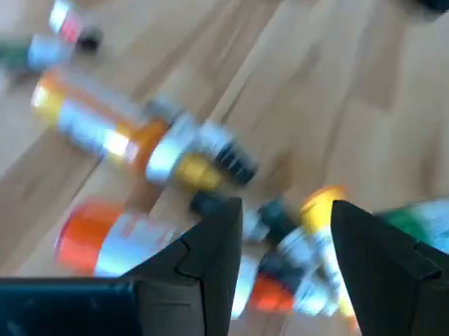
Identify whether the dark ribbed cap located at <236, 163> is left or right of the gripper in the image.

Left

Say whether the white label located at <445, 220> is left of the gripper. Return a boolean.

False

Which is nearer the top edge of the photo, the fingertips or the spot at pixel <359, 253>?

The fingertips

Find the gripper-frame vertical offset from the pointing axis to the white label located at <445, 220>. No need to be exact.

2 inches down

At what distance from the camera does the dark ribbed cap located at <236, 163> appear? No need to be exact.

About 8 inches

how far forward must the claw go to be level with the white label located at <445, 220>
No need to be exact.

About 3 inches

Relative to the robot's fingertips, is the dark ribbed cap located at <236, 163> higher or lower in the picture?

Higher

